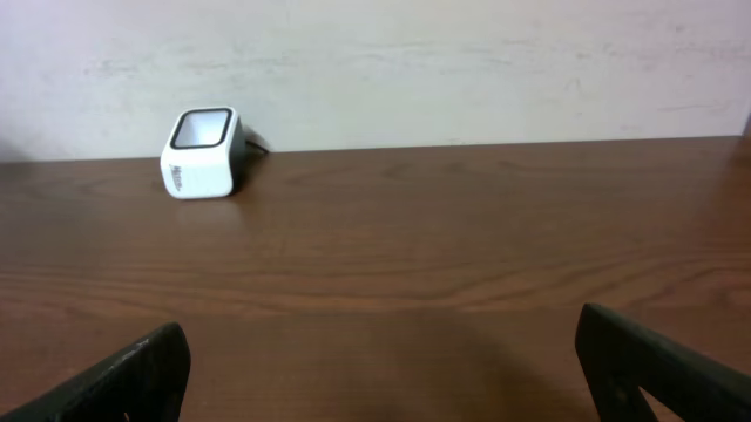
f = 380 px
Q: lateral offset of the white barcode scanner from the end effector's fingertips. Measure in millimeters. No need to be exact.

Estimate: 213 mm to the left.

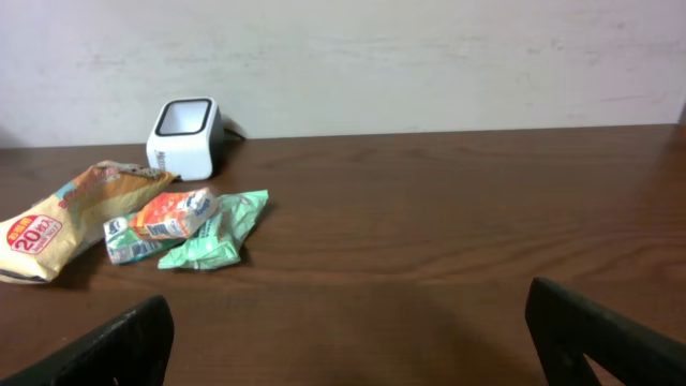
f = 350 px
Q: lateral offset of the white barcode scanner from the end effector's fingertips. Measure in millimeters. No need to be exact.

Estimate: 213 mm to the left.

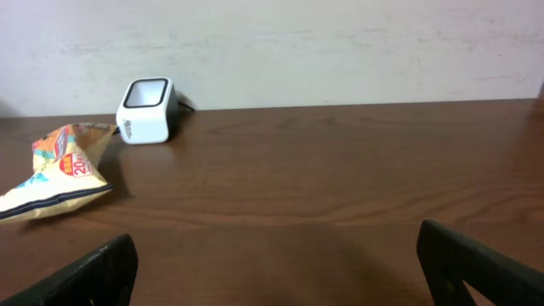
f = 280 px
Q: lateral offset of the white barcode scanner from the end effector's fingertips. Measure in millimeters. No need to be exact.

Estimate: 213 mm to the left.

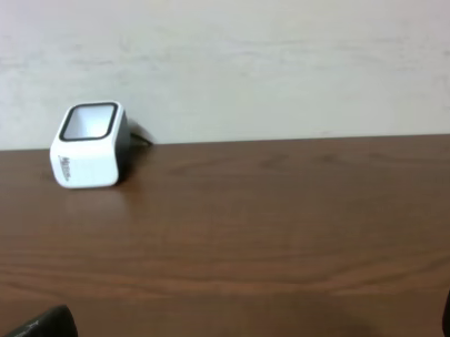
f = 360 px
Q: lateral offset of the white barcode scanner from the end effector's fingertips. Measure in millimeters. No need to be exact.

Estimate: 211 mm to the left.

